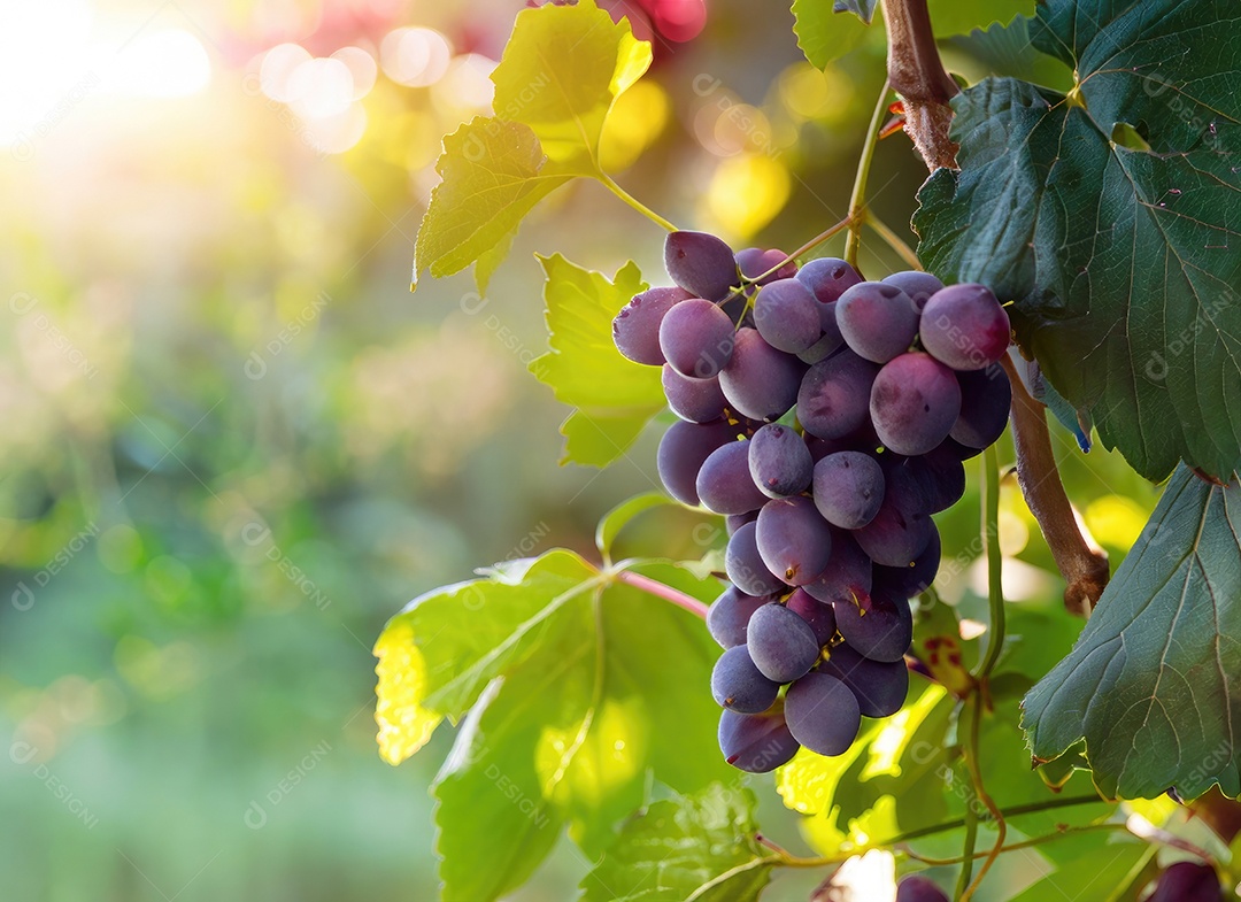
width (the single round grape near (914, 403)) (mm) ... 23
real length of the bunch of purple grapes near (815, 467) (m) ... 0.125
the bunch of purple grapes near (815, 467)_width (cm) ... 8.6
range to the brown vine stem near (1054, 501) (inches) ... 15.5
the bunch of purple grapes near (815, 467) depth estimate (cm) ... 36.9
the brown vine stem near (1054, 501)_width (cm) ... 1.0
